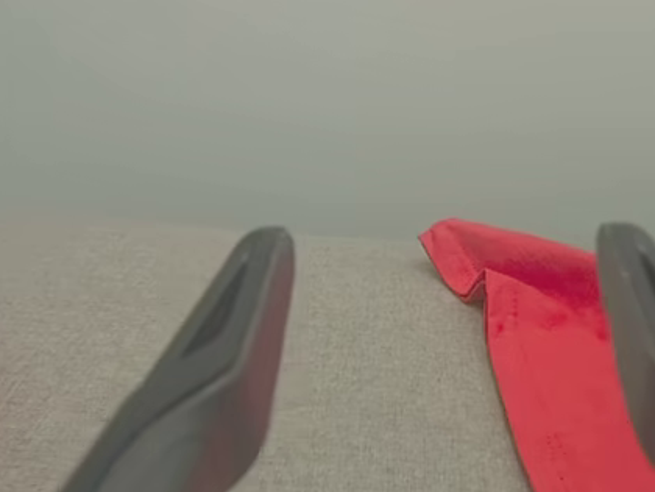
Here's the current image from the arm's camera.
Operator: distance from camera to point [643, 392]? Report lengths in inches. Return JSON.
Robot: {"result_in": 3.1}
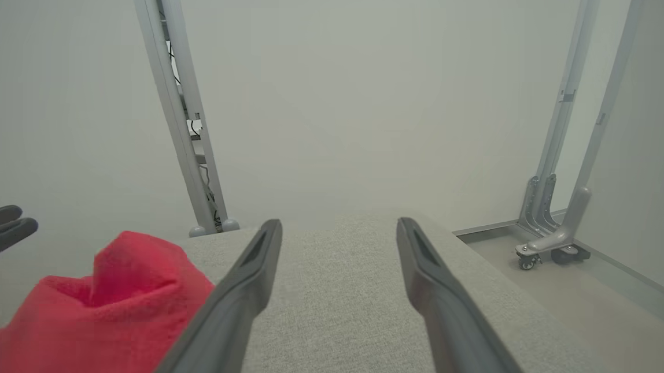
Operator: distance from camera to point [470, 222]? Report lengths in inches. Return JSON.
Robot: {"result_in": 34.7}
